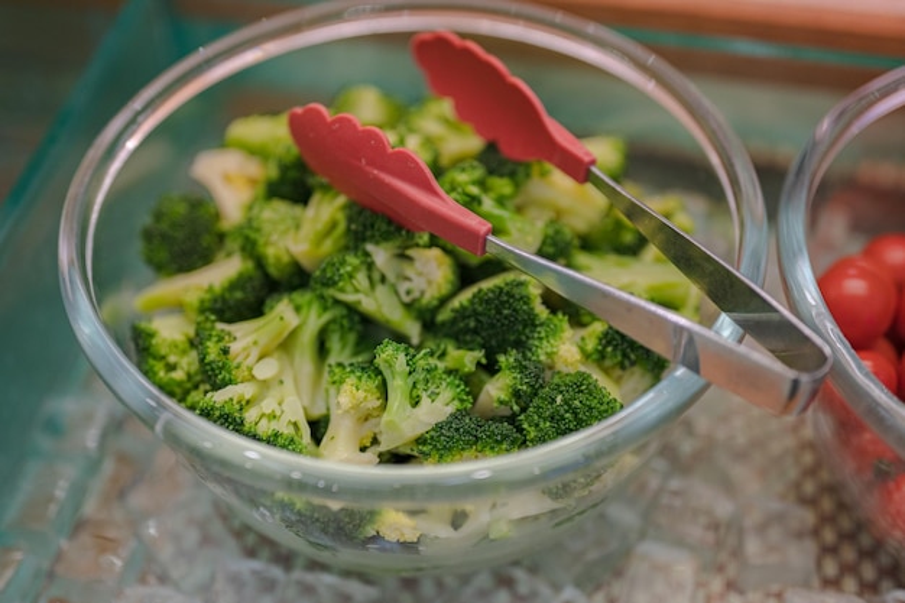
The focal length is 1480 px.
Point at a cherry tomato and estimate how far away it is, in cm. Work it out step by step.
Pixel: (859, 300)
Opposite edges: (843, 258), (875, 339)
Span in the image = √((875 - 843)² + (339 - 258)²) = 87 px
Real span ≈ 2.9 cm
Depth = focal length × real span / span in the image = 1480 × 2.9 / 87 = 49.3 cm
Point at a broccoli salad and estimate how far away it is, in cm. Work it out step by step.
Pixel: (392, 298)
Opposite edges: (145, 289), (696, 311)
Span in the image = √((696 - 145)² + (311 - 289)²) = 551 px
Real span ≈ 18.5 cm
Depth = focal length × real span / span in the image = 1480 × 18.5 / 551 = 49.7 cm
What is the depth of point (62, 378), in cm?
56.6
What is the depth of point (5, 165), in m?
0.63
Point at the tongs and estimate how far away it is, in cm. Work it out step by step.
Pixel: (554, 143)
Opposite edges: (311, 104), (818, 382)
Span in the image = √((818 - 311)² + (382 - 104)²) = 578 px
Real span ≈ 18.6 cm
Depth = focal length × real span / span in the image = 1480 × 18.6 / 578 = 47.6 cm
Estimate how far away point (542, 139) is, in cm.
51.4
